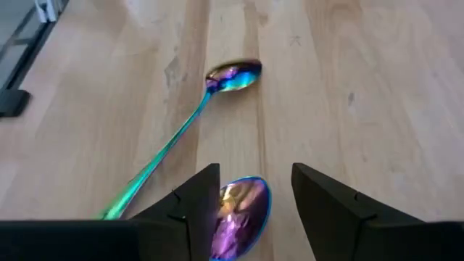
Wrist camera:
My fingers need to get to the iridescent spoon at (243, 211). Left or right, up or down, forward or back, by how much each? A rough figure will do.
5 mm left, 23 mm down, 1 mm forward
